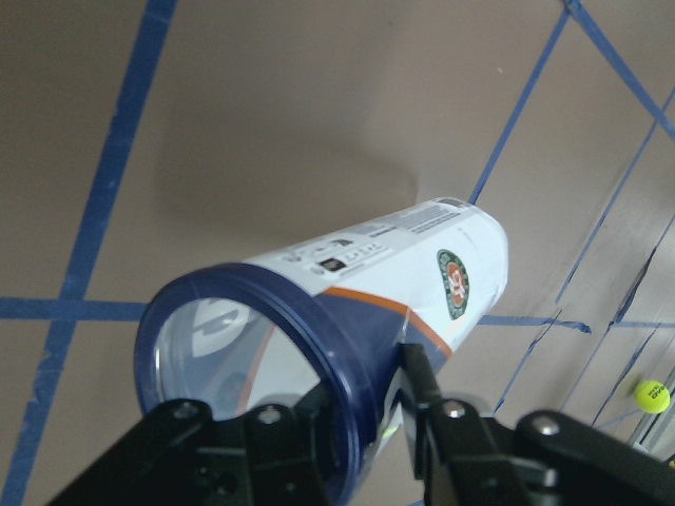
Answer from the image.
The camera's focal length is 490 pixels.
For the spot at <296, 106> and the spot at <81, 142>, which is farther from the camera? Answer in a sentence.
Seen from the camera, of the spot at <296, 106> and the spot at <81, 142> the further one is the spot at <296, 106>.
The spot at <296, 106> is how far from the spot at <330, 278>, in centimeters? Answer in a sentence.
A string stretched from the spot at <330, 278> to the spot at <296, 106> would measure 11.2 cm.
Relative to the camera, is the spot at <117, 426> farther off than the spot at <135, 47>? (yes/no)
Yes
Depth-wise, which is further back, the spot at <330, 278> or the spot at <52, 322>? Answer in a sentence.
As for the spot at <330, 278> and the spot at <52, 322>, the farther away is the spot at <52, 322>.
What is the direct line distance between the spot at <135, 47> and the spot at <117, 426>, in centimeters? Answer in a sentence.
Taking depth into account, the spot at <135, 47> and the spot at <117, 426> are 18.2 cm apart.
distance from camera to the spot at <441, 310>, in centimeters? Answer in a sentence.
By my estimate, the spot at <441, 310> is 18.5 cm from the camera.
